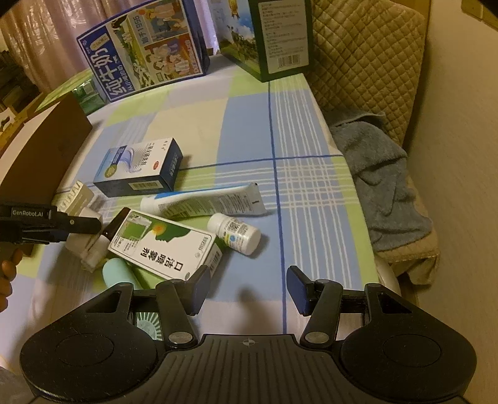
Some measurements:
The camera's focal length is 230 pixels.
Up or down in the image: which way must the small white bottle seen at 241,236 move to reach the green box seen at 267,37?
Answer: Up
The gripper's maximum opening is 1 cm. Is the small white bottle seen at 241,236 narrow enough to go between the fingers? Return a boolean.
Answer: False
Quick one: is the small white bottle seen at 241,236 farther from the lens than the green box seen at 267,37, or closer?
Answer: Closer
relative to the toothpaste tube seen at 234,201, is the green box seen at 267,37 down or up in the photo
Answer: Up
